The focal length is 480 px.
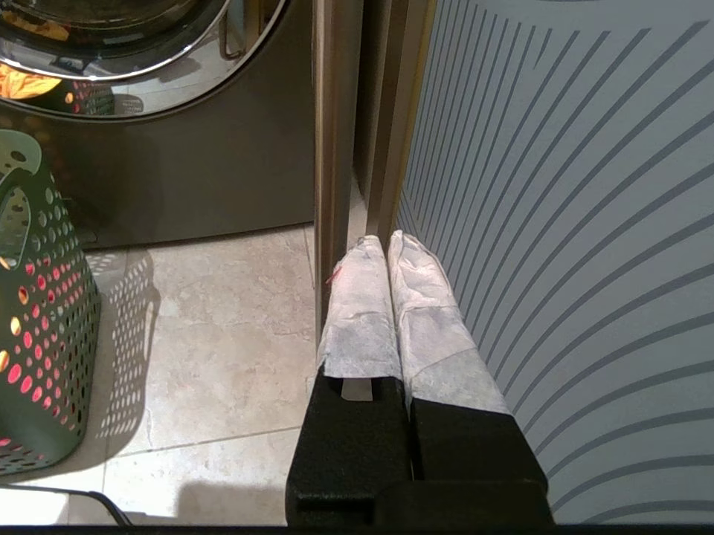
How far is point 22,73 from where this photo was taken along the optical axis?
59.3 centimetres

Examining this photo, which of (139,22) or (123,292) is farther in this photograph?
(123,292)

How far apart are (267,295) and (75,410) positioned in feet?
1.125

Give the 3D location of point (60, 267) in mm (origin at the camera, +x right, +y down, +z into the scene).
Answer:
(-398, 0, 630)

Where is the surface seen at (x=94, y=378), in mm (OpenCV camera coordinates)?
(-412, 174, 737)

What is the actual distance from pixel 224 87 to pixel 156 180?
0.207 metres

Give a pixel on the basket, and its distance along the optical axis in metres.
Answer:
[39, 296], 0.561 metres

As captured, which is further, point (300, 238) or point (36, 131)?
point (300, 238)

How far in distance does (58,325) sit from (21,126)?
28.8 cm

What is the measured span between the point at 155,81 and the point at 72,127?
14.8cm

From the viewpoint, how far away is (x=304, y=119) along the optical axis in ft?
2.422

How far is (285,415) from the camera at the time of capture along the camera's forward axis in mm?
729

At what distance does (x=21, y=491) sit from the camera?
62.8cm

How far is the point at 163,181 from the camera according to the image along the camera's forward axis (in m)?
0.773

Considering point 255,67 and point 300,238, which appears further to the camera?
point 300,238

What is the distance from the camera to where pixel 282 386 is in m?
0.757

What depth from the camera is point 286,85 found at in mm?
690

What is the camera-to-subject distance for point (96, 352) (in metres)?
0.762
